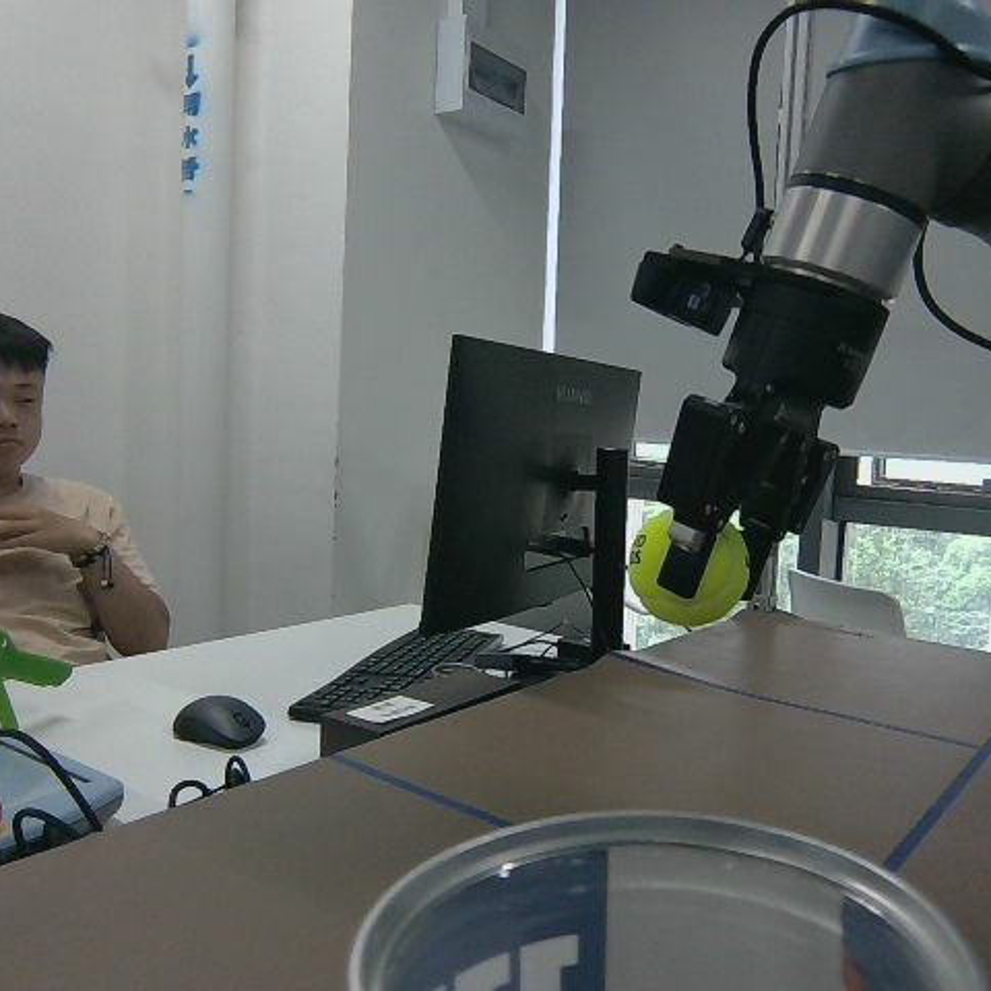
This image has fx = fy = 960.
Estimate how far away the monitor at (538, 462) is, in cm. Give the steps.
Real size ≈ 31.1 cm
Edges: (522, 610), (551, 354)
Apparent size = √((551 − 522)² + (610 − 354)²) = 258 px
Depth = focal length × real size ÷ apparent size = 960 × 31.1 ÷ 258 = 115.7 cm
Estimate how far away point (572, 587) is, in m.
1.280
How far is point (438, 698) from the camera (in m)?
1.008
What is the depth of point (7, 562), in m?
1.542
